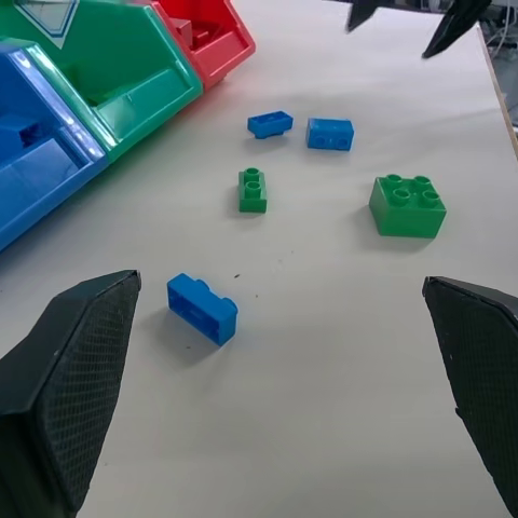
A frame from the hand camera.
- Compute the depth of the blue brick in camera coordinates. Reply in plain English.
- It's 16.4 centimetres away.
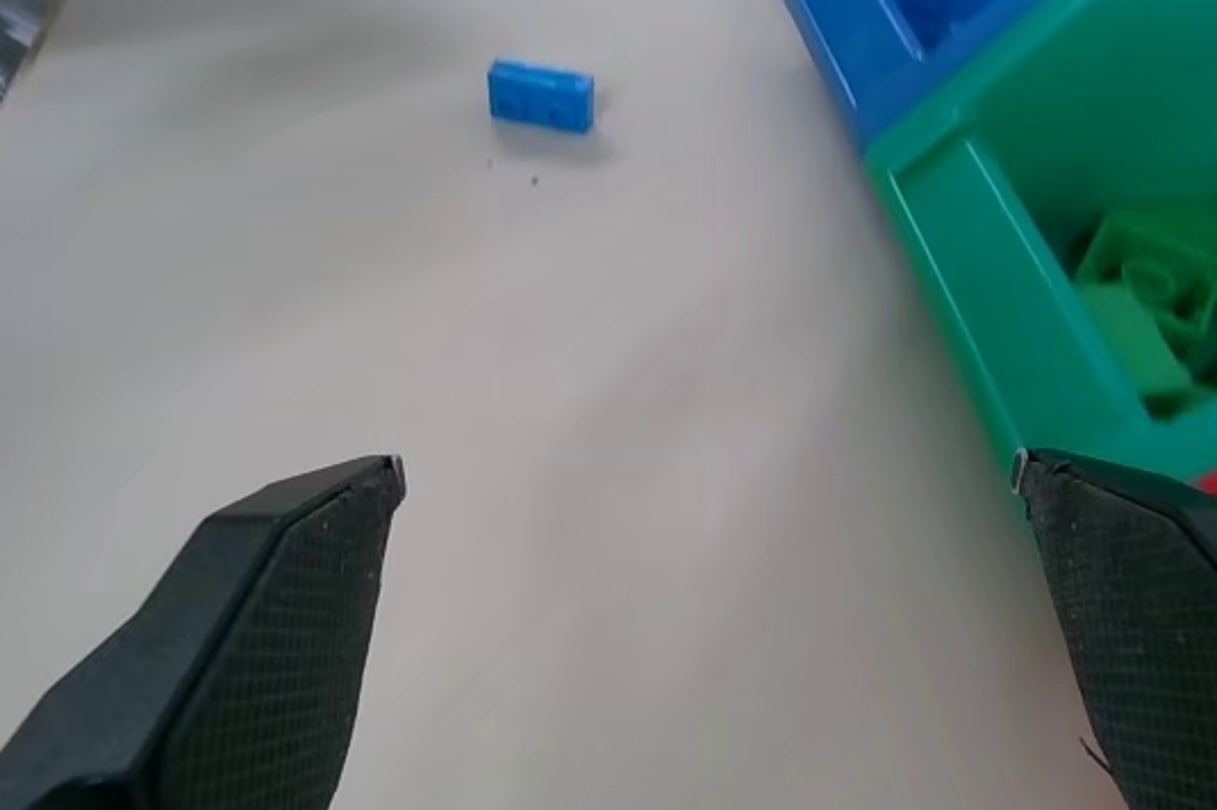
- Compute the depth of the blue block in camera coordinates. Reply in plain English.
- It's 28.1 centimetres away.
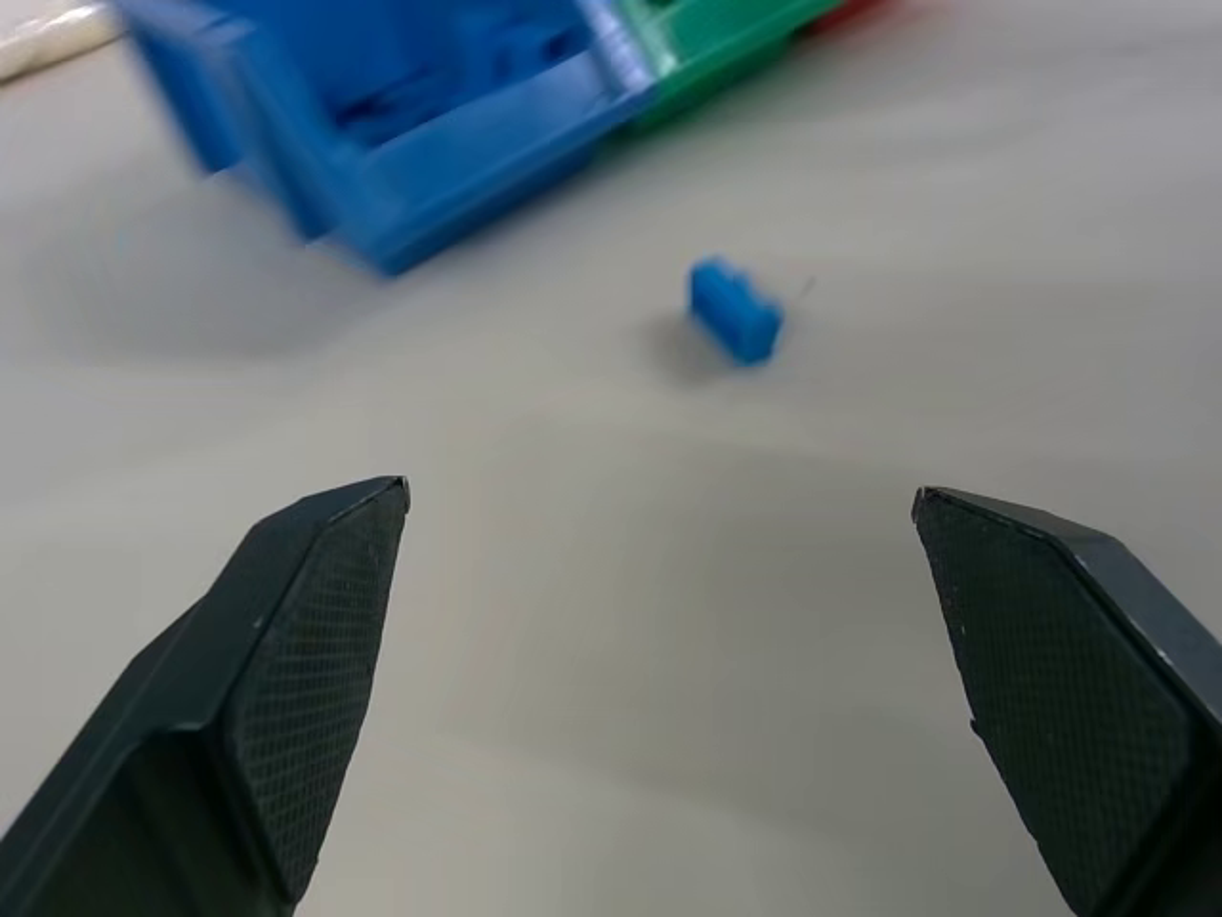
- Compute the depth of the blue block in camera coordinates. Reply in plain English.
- It's 19.5 centimetres away.
